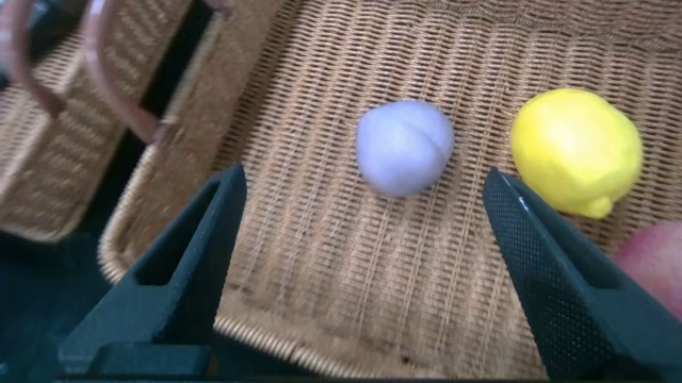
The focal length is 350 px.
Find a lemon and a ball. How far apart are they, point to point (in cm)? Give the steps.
Lemon: pixel (575, 149), depth ≈ 19.5 cm
Ball: pixel (405, 147), depth ≈ 22.0 cm
Gap across the image ≈ 9.3 cm
Depth gap = 22.0 - 19.5 = 2.5 cm
Distance = sqrt(gap across the image^2 + depth gap^2) = sqrt(9.3^2 + 2.5^2) = 9.6 cm
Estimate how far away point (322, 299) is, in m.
0.245
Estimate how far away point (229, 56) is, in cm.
26.1
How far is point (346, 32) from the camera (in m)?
0.301
